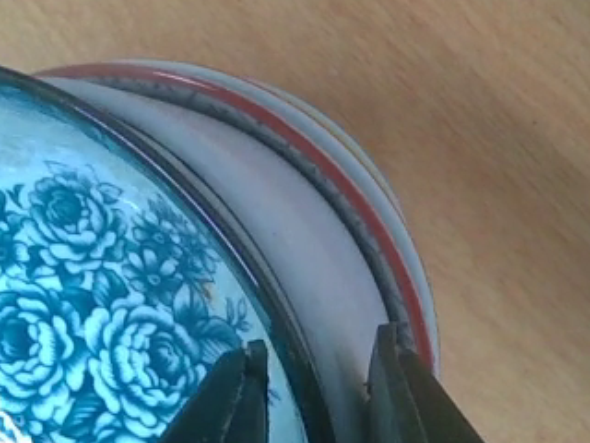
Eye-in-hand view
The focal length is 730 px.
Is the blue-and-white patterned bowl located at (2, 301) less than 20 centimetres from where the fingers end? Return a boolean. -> true
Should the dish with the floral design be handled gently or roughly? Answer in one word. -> Gently
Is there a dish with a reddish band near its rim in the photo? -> Yes, one of the dishes under the top one has a reddish band near its rim.
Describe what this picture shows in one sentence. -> A dish with a blue floral pattern and a dark rim sits on top of other round dishes on a wooden surface, with dark gripper fingers at the bottom of the view.
